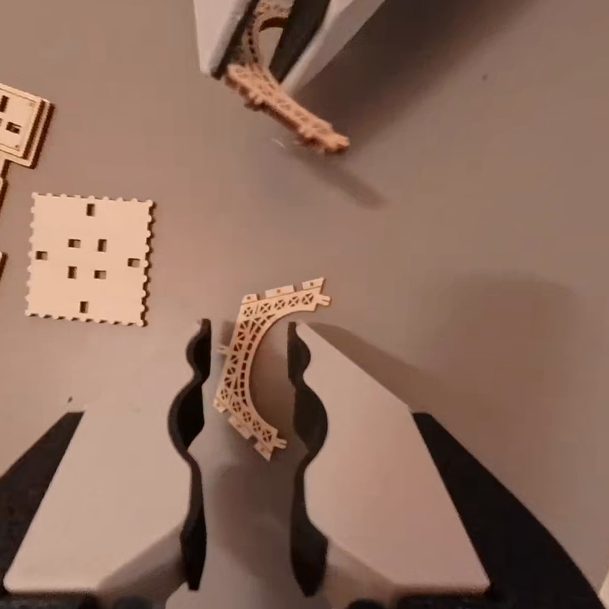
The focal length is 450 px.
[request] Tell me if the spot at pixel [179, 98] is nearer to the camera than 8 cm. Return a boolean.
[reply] false
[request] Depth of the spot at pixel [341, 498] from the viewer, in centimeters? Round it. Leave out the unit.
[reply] 7
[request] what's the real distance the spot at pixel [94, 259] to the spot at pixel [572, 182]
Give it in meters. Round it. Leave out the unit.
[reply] 0.17
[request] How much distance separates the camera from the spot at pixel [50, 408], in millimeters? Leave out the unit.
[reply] 160
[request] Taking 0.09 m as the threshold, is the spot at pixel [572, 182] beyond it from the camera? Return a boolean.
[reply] true
